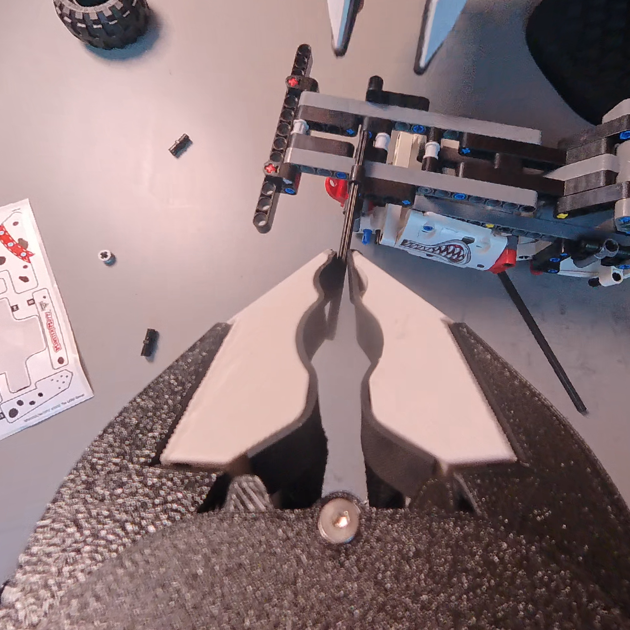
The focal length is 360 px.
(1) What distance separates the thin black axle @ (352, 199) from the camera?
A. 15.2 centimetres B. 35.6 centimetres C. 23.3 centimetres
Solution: A
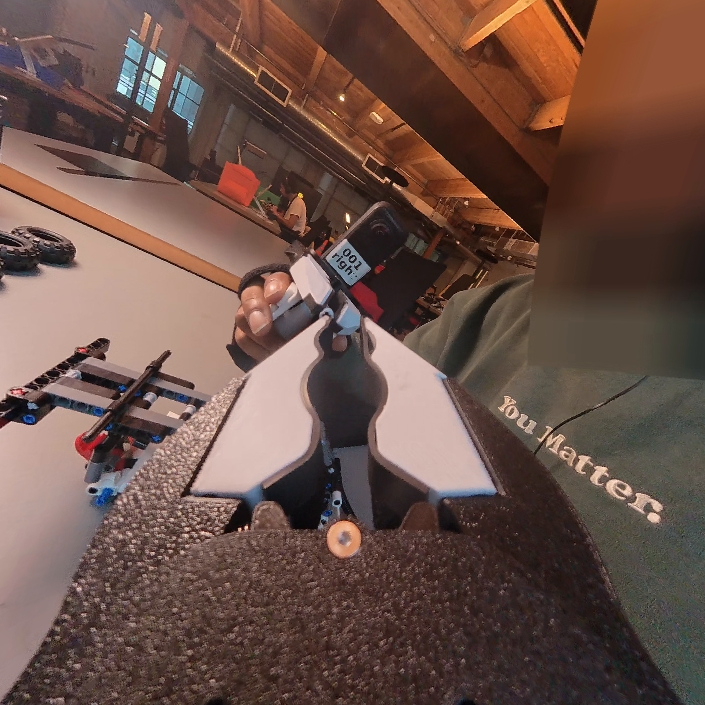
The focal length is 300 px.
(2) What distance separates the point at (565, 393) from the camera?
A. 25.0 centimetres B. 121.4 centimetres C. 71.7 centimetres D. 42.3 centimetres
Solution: A
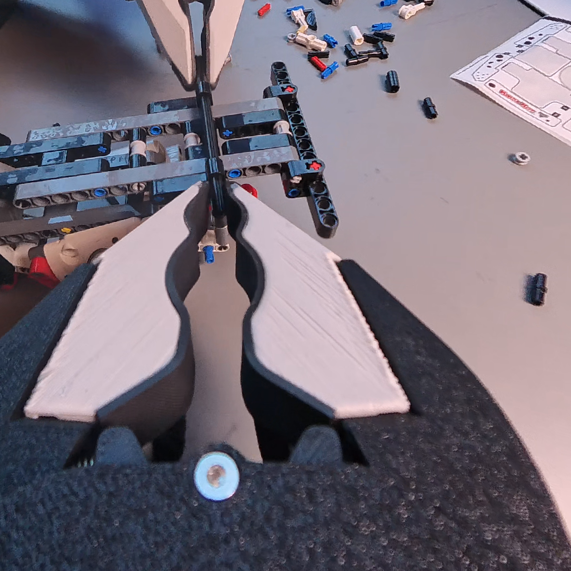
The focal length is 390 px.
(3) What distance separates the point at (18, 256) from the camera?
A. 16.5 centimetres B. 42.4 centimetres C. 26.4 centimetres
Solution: A
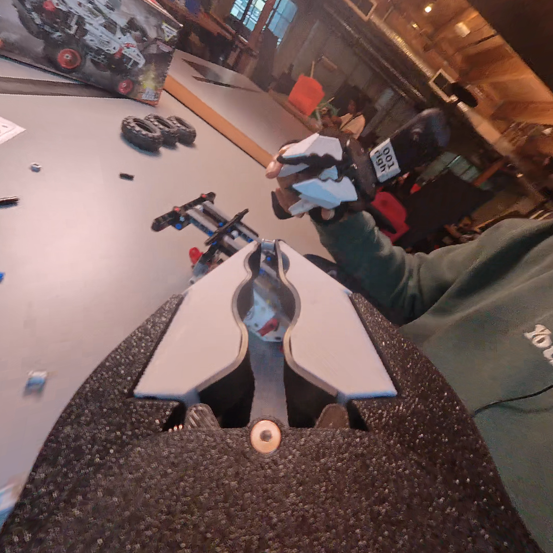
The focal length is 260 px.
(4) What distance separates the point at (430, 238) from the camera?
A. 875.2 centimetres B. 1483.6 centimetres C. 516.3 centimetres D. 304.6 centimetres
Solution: D
